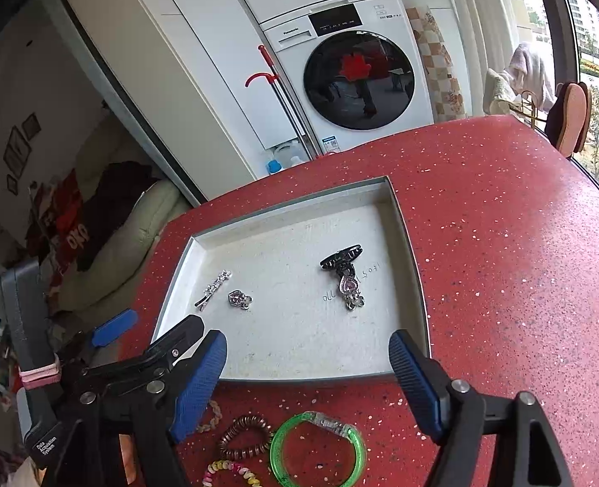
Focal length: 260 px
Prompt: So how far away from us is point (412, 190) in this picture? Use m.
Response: 0.295 m

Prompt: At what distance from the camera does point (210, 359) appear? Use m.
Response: 0.094 m

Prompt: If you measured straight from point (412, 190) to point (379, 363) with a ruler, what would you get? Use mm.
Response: 212 mm

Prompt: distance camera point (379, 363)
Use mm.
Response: 181 mm

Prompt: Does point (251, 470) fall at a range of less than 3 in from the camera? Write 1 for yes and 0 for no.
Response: 0

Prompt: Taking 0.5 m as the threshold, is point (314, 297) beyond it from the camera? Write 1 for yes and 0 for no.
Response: 0

